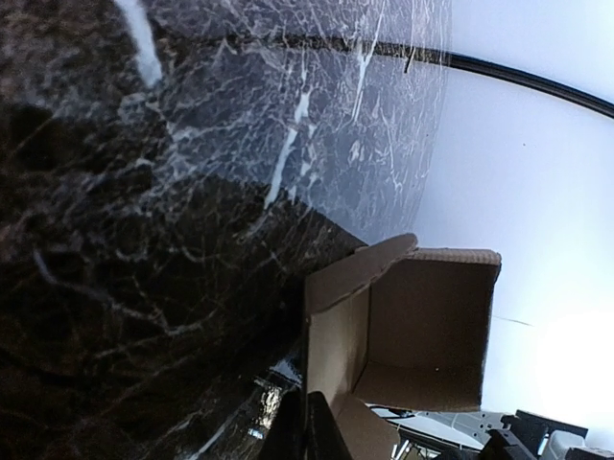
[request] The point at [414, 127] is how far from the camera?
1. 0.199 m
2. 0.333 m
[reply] 2
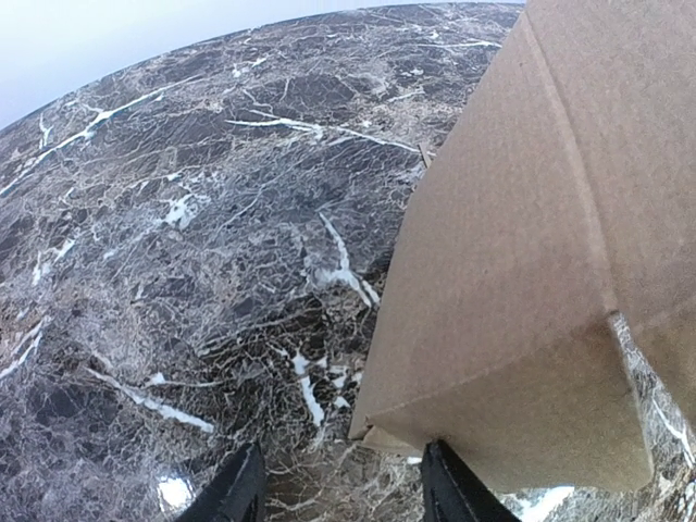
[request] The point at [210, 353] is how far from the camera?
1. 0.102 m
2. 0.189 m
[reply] 2
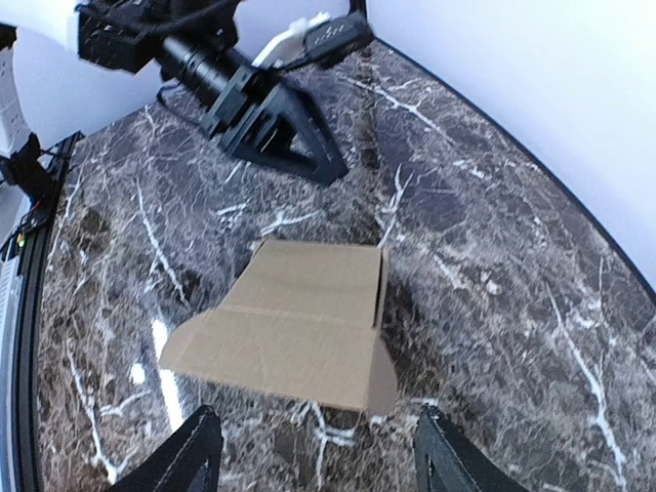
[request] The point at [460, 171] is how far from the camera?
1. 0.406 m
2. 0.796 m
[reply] 1
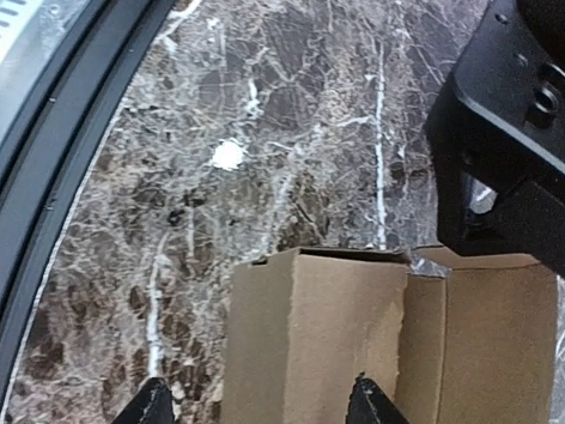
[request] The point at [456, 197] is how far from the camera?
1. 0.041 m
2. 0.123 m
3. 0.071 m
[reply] 2
